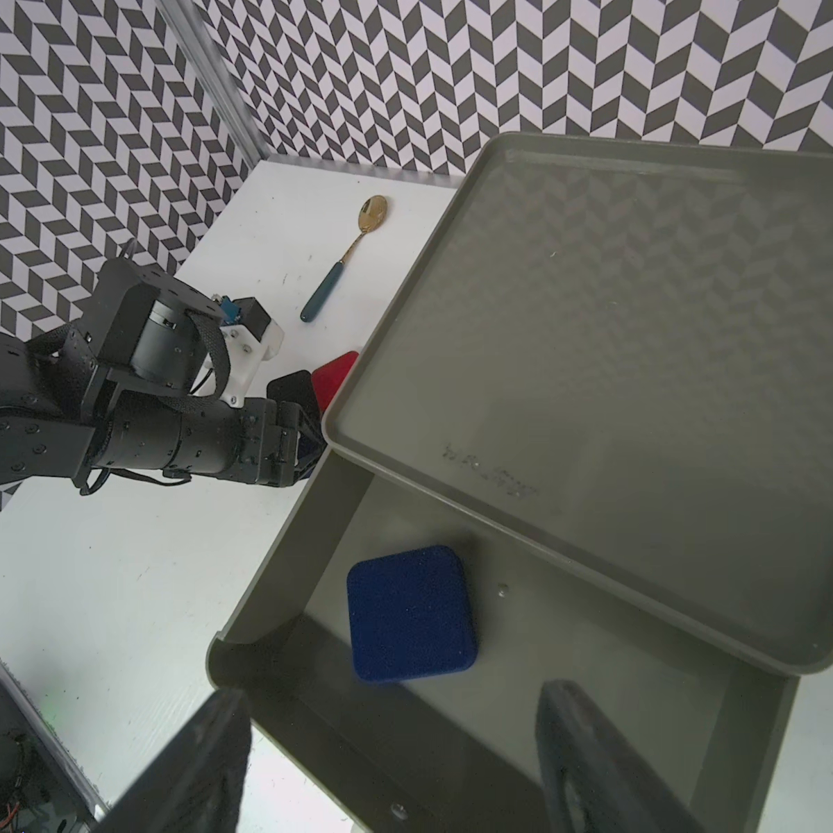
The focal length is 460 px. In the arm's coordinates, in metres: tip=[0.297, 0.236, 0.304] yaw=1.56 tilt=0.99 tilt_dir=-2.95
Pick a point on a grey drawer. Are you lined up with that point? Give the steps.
Grey drawer: pixel (562, 621)
Going straight down, the gripper lands at: (467, 704)
Error right in the image ~ 0.047 m
Error up in the image ~ 0.033 m
Image right, in the arm's axes = (cos(yaw), sin(yaw)) = (cos(1.56), sin(1.56)) = (0.011, 1.000)
Image up, in the arm's axes = (-sin(yaw), cos(yaw)) = (-1.000, 0.011)
Move = error right * image right + error up * image up = 0.047 * (0.011, 1.000) + 0.033 * (-1.000, 0.011) = (-0.032, 0.047) m
Target = tip + move = (0.297, 0.236) + (-0.032, 0.047) = (0.265, 0.283) m
Length of the move = sqrt((-0.032)**2 + 0.047**2) = 0.057 m
Lined up (within 0.02 m)? 0.057 >= 0.02, so no
